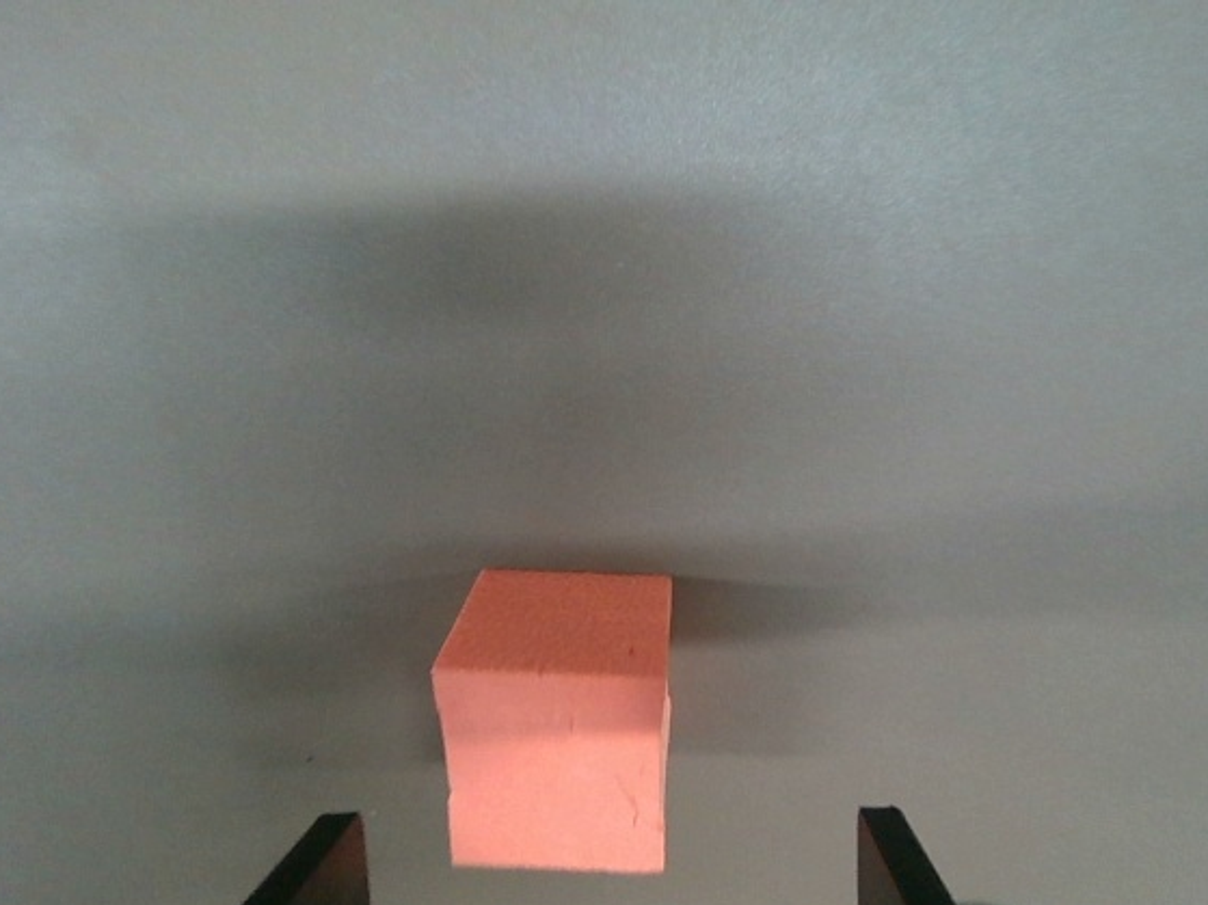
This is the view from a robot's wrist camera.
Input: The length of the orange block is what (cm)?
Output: 8.6 centimeters.
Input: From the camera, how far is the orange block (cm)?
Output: 21.8 centimeters.
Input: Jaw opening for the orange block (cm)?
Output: 6.0 centimeters.
